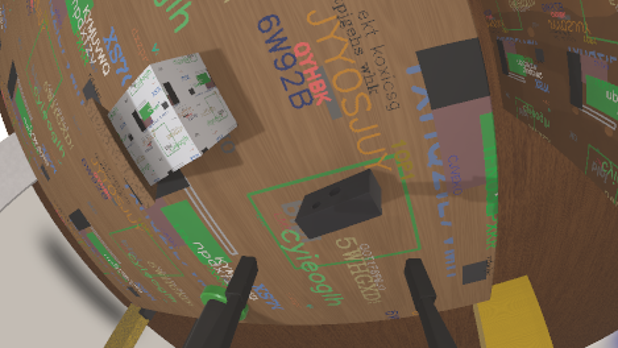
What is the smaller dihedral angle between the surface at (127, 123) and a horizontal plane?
0 deg
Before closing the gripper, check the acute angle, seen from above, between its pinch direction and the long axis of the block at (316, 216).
31 deg
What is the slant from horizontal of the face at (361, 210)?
0 deg
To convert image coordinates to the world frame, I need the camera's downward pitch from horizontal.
57 deg
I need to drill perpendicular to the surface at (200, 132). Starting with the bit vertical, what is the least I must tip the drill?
90 deg
